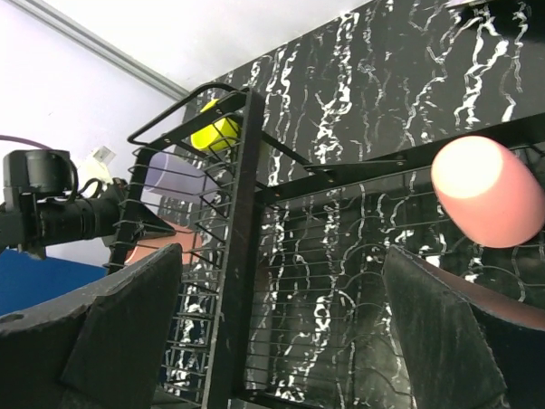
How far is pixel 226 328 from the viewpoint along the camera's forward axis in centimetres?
23.3

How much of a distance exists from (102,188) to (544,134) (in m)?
0.54

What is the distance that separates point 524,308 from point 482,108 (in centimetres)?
40.1

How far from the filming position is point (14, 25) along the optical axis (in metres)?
0.72

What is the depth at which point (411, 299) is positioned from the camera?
115 millimetres

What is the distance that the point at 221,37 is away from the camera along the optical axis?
75.6 centimetres

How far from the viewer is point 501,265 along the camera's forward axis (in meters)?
0.34

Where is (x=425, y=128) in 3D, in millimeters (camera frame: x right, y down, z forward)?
(197, -99, 451)

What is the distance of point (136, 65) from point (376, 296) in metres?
0.79

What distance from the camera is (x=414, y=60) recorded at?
49.7 cm

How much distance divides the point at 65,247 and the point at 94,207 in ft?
1.13

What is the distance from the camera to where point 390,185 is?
1.507 ft

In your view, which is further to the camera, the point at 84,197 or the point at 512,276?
the point at 84,197

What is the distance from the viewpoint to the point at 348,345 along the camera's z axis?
42.8 cm

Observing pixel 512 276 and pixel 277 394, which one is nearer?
pixel 512 276

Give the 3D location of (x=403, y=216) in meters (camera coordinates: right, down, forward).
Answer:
(0.162, 0.015, 0.433)

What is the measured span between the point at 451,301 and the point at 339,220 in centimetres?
41.4

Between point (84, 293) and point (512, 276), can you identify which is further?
point (512, 276)

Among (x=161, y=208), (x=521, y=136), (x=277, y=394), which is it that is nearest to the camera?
(x=521, y=136)

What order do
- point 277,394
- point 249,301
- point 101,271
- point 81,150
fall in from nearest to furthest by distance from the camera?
point 277,394 → point 249,301 → point 101,271 → point 81,150

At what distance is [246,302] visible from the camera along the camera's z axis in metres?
0.57

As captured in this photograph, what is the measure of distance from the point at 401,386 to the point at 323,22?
61.8 centimetres

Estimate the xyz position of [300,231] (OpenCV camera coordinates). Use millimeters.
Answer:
(42, 41, 543)
